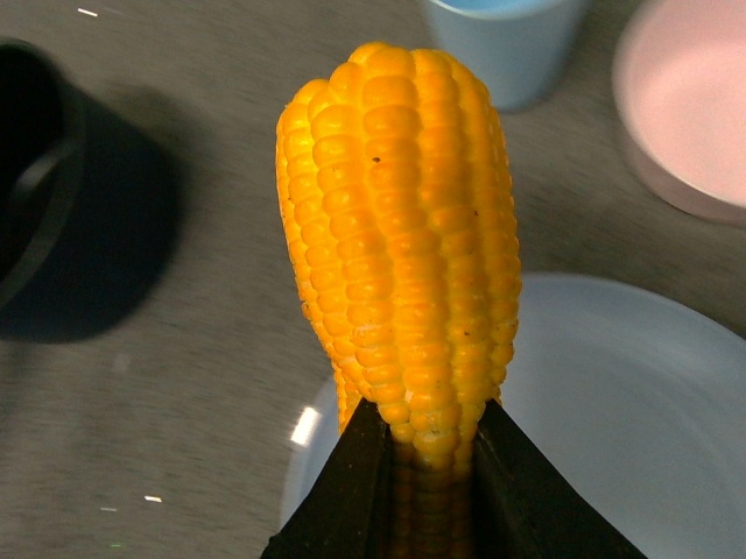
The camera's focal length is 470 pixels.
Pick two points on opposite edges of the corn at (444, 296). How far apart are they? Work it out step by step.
Actual size ≈ 4.0 cm
Edges: (306, 314), (520, 287)
Apparent size = √((520 − 306)² + (314 − 287)²) = 216 px
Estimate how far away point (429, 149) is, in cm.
7.7
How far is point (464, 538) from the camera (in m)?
0.08
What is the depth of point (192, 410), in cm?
26.5
